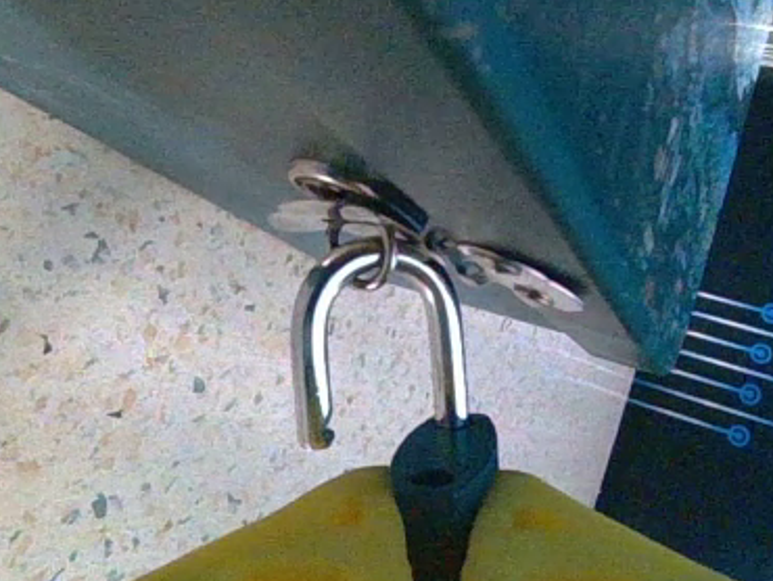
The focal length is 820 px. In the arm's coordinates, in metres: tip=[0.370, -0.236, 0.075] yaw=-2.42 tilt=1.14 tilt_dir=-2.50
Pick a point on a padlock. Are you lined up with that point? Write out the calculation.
Padlock: pixel (443, 352)
Where the gripper would land if lowered straight down: (45, 364)
Gap right in the picture ≈ 0.012 m
Gap up in the picture ≈ 0.014 m
Picture right, in the arm's axes = (cos(yaw), sin(yaw)) = (cos(-2.42), sin(-2.42)) = (-0.751, -0.661)
Picture up, in the arm's axes = (-sin(yaw), cos(yaw)) = (0.661, -0.751)
Move = gap right · picture right + gap up · picture up = 0.012 · (-0.751, -0.661) + 0.014 · (0.661, -0.751) = (0.000, -0.018) m
Goal = tip + move = (0.370, -0.236) + (0.000, -0.018) = (0.370, -0.254) m
Distance to move = √(0.000² + (-0.018)²) = 0.018 m
Lined up (within 0.02 m)? 0.018 < 0.02, so yes
